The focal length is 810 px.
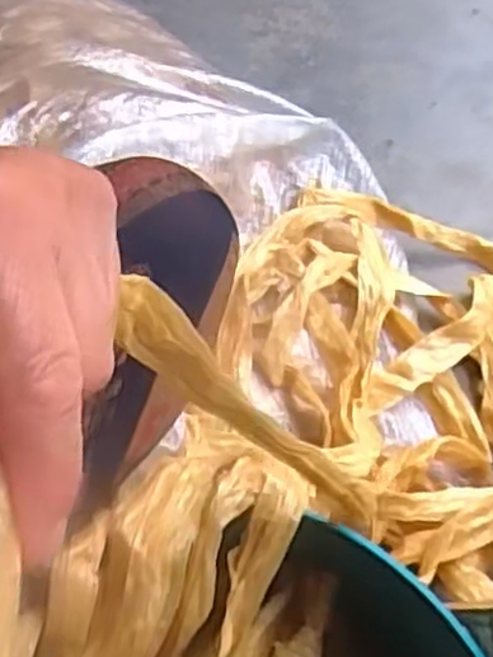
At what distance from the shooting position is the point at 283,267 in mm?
715

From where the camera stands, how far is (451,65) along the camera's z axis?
3.133 feet

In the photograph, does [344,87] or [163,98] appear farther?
[344,87]

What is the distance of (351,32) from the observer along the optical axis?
0.978 m

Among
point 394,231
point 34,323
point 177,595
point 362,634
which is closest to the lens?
point 34,323

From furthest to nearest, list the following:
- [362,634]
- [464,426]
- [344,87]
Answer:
1. [344,87]
2. [464,426]
3. [362,634]

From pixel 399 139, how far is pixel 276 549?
58.7 centimetres

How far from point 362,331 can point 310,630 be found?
29.6 cm

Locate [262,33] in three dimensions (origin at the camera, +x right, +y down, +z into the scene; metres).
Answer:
(0.022, -0.369, 0.985)

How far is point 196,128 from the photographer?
2.336 ft

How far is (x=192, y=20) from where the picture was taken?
98.9 centimetres

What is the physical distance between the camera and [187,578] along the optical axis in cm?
42.6

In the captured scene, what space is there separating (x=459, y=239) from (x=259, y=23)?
15.46 inches

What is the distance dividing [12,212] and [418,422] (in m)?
0.594

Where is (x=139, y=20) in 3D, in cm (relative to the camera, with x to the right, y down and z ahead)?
(-12.0, -34.8, 87.3)

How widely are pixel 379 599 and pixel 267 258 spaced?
0.991 ft

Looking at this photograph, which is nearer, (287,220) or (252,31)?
(287,220)

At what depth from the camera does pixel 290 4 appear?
1.012m

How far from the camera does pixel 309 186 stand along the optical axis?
0.800 metres

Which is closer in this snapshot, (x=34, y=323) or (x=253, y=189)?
(x=34, y=323)

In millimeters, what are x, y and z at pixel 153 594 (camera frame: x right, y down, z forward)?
(-47, 124, 416)

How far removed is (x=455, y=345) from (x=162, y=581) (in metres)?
0.394

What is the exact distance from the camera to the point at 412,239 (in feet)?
2.690
